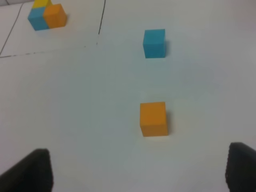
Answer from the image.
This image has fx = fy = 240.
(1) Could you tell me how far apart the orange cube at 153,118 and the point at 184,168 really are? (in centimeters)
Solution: They're about 8.2 cm apart.
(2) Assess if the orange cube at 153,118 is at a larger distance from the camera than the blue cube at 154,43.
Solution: no
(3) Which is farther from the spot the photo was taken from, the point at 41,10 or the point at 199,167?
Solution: The point at 41,10 is the farther one.
